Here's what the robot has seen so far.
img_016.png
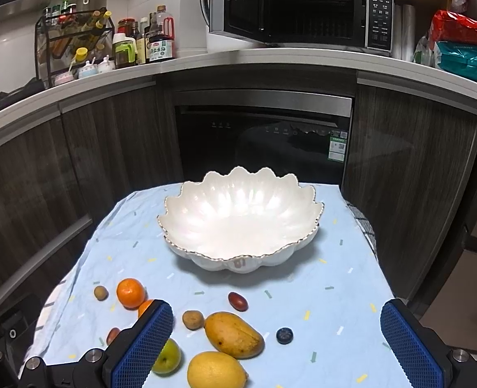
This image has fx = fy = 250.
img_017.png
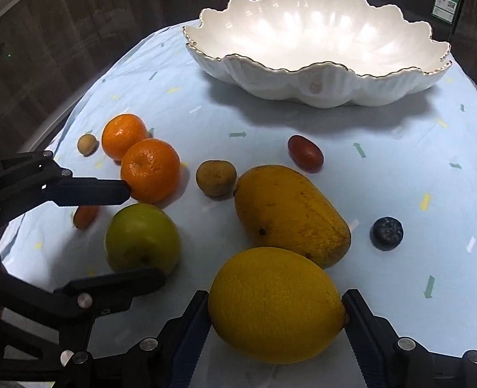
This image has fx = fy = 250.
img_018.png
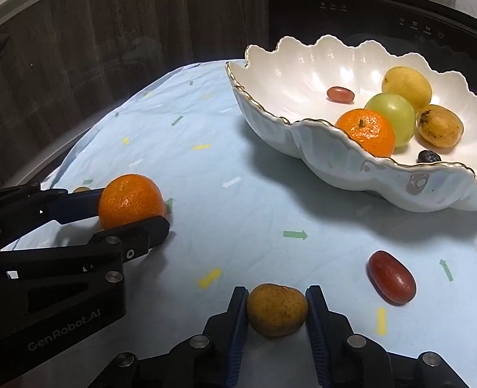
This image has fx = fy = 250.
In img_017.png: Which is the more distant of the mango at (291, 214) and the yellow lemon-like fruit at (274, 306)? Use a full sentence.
As for the mango at (291, 214) and the yellow lemon-like fruit at (274, 306), the farther away is the mango.
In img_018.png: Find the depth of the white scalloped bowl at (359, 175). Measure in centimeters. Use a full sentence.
The camera sees the white scalloped bowl at (359, 175) at a depth of 11.6 centimeters.
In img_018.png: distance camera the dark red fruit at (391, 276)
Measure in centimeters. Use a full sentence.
The distance between the lens and the dark red fruit at (391, 276) is 10.7 centimeters.
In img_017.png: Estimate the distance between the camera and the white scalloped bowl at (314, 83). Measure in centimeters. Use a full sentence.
Looking through the camera, the white scalloped bowl at (314, 83) is about 15.8 centimeters away.
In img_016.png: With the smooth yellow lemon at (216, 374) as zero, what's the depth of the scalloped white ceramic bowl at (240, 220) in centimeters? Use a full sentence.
Relative to the smooth yellow lemon at (216, 374), the scalloped white ceramic bowl at (240, 220) is further back by 29.7 centimeters.
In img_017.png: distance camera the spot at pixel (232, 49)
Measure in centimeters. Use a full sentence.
The spot at pixel (232, 49) is at a depth of 27.4 centimeters.
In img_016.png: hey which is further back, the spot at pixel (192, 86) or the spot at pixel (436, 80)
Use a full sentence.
Between the spot at pixel (192, 86) and the spot at pixel (436, 80), the one lying at greater depth is the spot at pixel (192, 86).
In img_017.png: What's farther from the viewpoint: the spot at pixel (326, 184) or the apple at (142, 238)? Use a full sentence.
Depth comparison of the spot at pixel (326, 184) and the apple at (142, 238): the farther is the spot at pixel (326, 184).
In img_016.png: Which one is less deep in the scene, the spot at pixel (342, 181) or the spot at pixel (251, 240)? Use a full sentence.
Comparing how far the spot at pixel (342, 181) and the spot at pixel (251, 240) are from the camera, the nearer is the spot at pixel (251, 240).
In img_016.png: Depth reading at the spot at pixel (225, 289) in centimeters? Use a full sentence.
The camera is separated from the spot at pixel (225, 289) by 35.4 centimeters.
